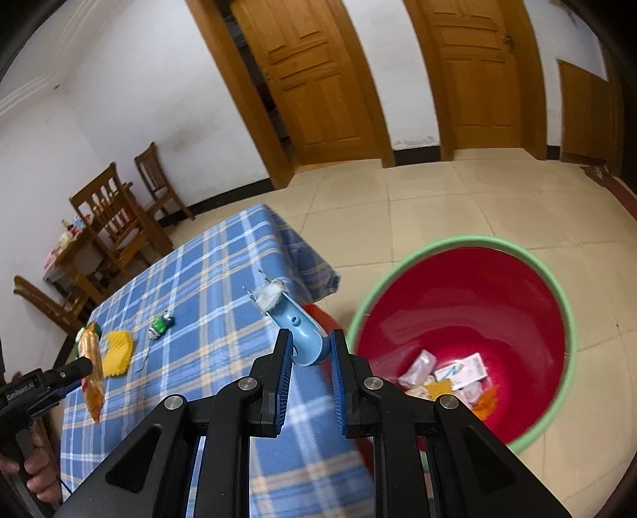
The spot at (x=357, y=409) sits 7 centimetres from the camera.
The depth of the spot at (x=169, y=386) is 22 centimetres.
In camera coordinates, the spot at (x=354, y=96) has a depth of 144 centimetres.
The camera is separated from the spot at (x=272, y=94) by 169 centimetres.
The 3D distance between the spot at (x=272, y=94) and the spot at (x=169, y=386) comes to 222 centimetres.
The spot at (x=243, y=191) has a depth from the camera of 202 centimetres.
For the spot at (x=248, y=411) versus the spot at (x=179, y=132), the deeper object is the spot at (x=179, y=132).
